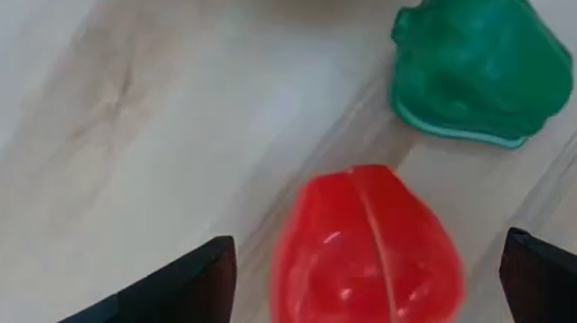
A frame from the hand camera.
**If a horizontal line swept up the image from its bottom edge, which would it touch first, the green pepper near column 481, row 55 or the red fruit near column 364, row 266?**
the red fruit

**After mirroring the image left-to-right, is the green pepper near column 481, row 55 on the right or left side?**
left

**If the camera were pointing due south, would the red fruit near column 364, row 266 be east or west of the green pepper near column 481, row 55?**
east

